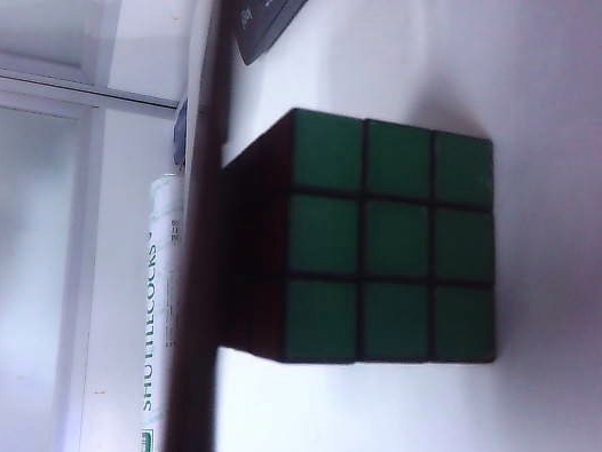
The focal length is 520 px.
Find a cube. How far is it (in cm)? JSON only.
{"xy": [362, 254], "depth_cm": 12.0}
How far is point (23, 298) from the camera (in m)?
0.669
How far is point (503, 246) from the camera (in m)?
0.132
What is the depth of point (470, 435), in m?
0.140
